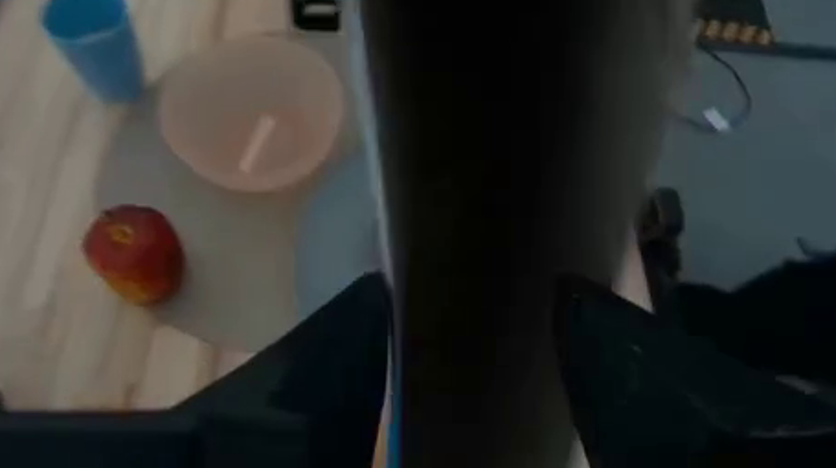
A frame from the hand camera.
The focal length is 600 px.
what's the real distance the pink bowl seen at (252, 98) to the red apple seen at (135, 254)
Options: 0.131 m | 0.076 m | 0.044 m | 0.225 m
Answer: 0.225 m
0.08 m of clearance, enough for the pink bowl seen at (252, 98)?
Options: Yes | No
Answer: No
is the red apple seen at (135, 254) thinner than 0.04 m across
Options: Yes | No
Answer: No
Which lies at the greater depth: the red apple seen at (135, 254) or the pink bowl seen at (252, 98)?
Options: the pink bowl | the red apple
Answer: the pink bowl
